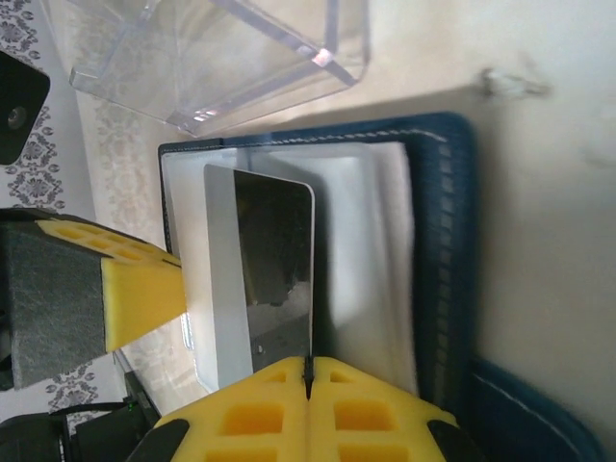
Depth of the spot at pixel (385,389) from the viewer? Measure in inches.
2.9
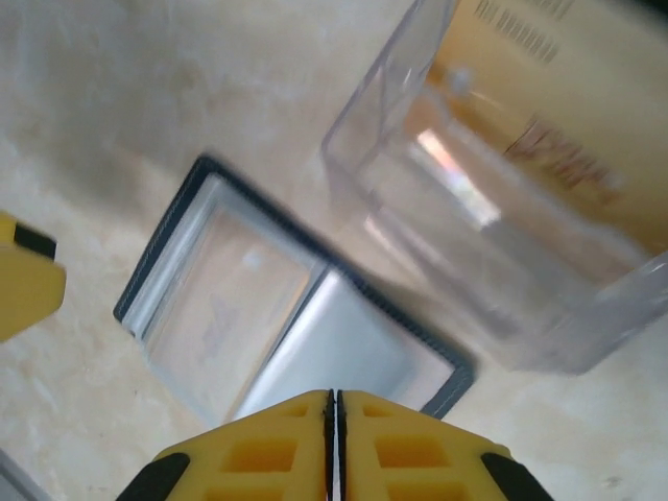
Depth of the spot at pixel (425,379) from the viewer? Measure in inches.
6.5
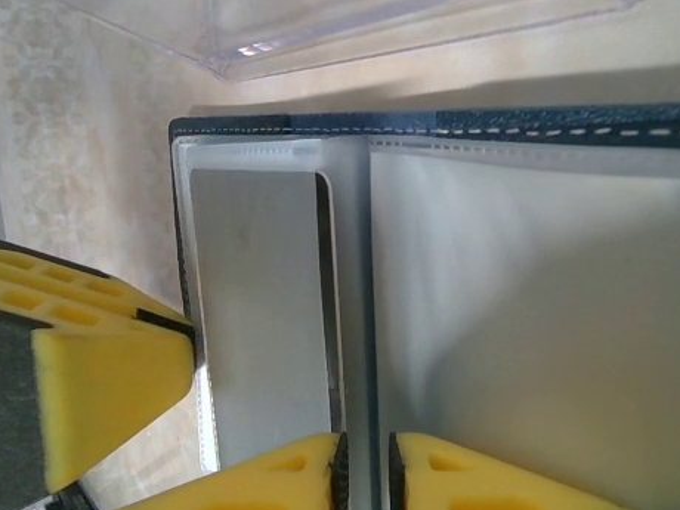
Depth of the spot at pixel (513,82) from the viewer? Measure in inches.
3.0
